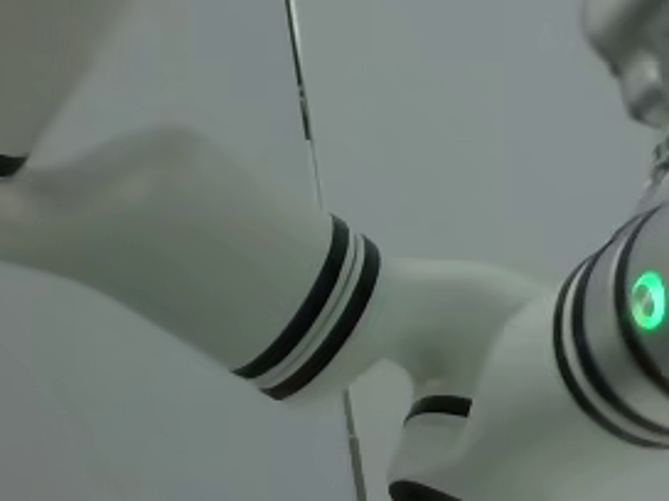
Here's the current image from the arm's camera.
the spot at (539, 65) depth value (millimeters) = 777
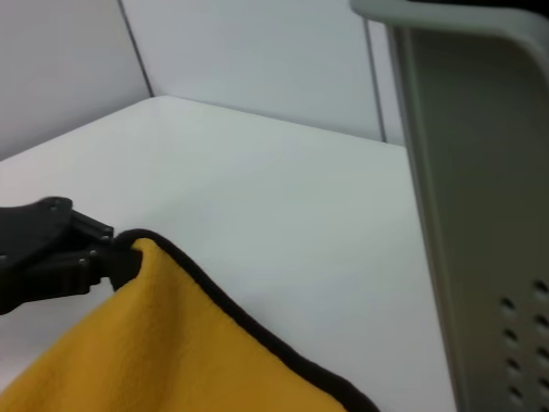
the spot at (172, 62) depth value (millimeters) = 776
